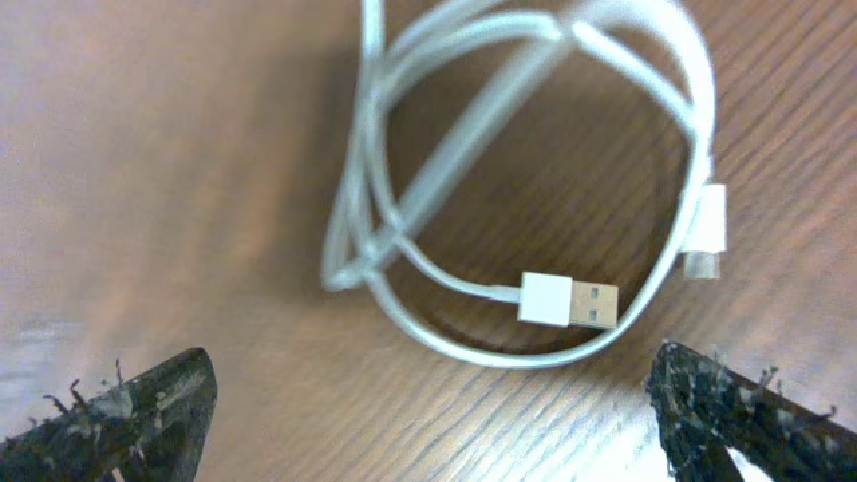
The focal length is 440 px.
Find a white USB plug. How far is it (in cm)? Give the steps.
Pixel: (564, 301)
Edges: (521, 296), (617, 308)
Size in pixels = √((617 - 521)² + (308 - 296)²) = 97 px
Physical size ≈ 2.7 cm
Distance from the camera = focal length · physical size / size in pixels = 440 · 2.7 / 97 = 12.2 cm
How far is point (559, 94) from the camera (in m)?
0.132
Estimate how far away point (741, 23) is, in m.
0.119
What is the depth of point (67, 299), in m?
0.188
